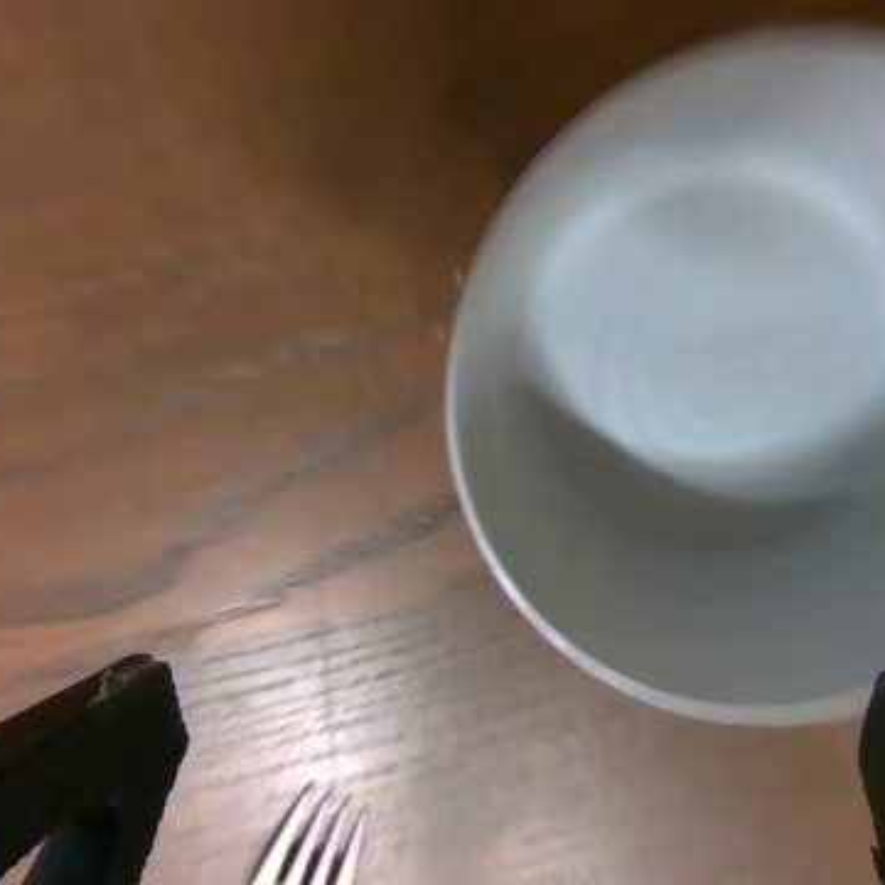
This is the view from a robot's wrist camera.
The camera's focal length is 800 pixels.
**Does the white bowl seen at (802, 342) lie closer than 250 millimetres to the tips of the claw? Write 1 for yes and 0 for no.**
1

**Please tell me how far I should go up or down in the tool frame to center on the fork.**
down 100 millimetres

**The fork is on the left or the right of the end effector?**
left

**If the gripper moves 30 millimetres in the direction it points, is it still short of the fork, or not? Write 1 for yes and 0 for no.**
1

